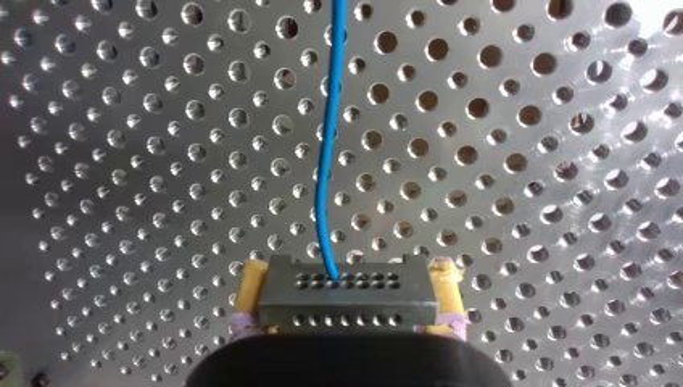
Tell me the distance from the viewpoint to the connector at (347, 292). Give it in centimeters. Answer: approx. 11.5 cm
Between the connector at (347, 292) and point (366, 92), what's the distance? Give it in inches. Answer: approx. 4.3 in
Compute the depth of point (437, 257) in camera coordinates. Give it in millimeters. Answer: approx. 227 mm
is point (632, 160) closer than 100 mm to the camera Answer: no
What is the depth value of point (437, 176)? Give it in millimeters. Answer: approx. 213 mm
